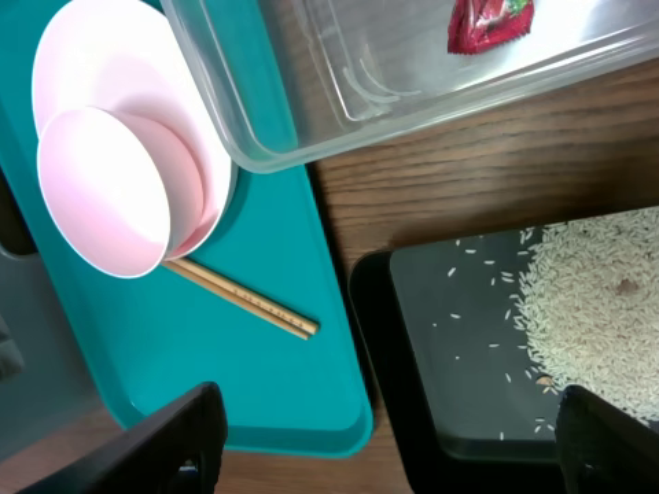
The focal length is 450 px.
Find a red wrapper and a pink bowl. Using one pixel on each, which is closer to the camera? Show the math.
Red wrapper: at (489, 21), depth ≈ 21.8 cm
Pink bowl: at (120, 177), depth ≈ 35.0 cm
Depths: 21.8 < 35.0
Answer: red wrapper
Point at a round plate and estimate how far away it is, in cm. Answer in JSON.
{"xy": [110, 66], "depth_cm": 32.0}
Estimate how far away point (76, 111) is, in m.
0.294
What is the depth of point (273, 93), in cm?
27.4
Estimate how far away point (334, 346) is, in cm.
33.5
